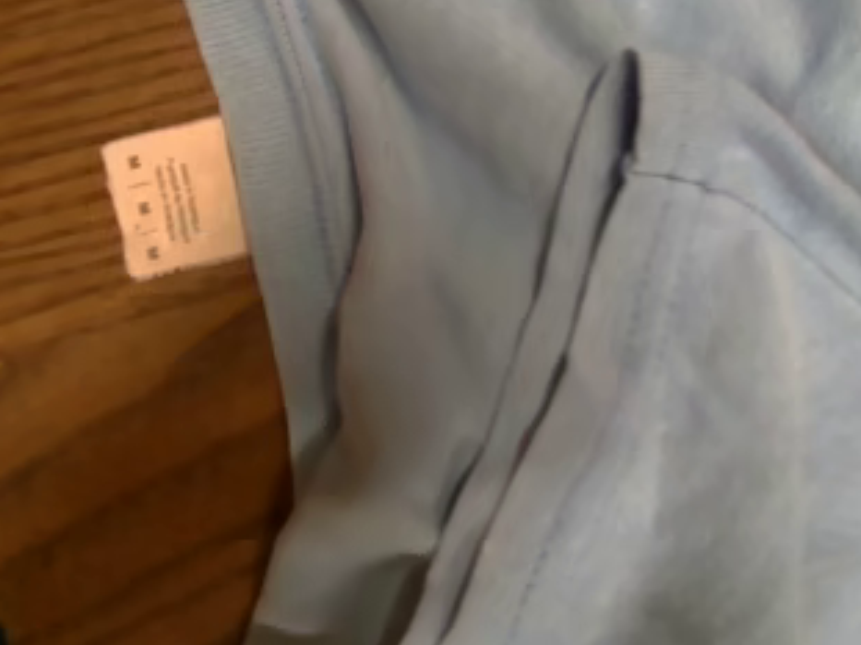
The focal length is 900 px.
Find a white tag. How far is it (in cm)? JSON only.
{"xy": [173, 186], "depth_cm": 16.6}
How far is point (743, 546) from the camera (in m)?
0.162
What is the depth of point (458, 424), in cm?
16.6
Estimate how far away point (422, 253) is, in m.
0.166
